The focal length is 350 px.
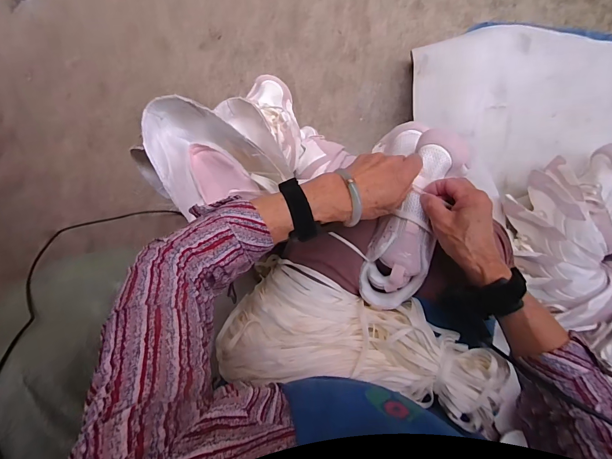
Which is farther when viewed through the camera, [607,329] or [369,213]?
[607,329]

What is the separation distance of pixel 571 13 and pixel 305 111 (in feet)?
2.31

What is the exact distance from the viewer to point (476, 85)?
835mm

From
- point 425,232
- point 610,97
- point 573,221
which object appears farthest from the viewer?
point 610,97

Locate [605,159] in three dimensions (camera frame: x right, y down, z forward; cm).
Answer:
(62.0, -14.4, 72.2)

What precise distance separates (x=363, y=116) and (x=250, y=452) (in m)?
0.81

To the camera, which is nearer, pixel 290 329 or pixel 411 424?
pixel 411 424

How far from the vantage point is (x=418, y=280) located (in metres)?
0.47

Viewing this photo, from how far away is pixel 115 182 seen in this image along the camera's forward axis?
0.95 metres

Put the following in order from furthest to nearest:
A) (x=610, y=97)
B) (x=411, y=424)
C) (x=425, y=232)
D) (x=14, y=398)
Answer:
(x=610, y=97) > (x=14, y=398) > (x=425, y=232) > (x=411, y=424)

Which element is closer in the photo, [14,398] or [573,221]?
[14,398]

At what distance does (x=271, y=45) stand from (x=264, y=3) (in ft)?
0.36

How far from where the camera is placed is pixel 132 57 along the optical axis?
0.95m

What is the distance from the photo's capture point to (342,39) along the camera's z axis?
91.3 centimetres

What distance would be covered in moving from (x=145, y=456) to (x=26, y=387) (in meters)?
0.44

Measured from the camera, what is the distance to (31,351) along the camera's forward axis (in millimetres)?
544

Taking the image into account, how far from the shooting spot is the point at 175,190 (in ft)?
1.59

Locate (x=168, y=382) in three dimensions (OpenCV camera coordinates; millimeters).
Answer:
(-99, 110, 250)

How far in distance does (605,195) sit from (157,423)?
2.866ft

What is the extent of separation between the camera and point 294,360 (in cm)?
45.2

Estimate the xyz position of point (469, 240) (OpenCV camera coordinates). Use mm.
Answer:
(180, 12, 383)

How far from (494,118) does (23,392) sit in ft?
3.52

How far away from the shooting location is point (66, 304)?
64.3cm
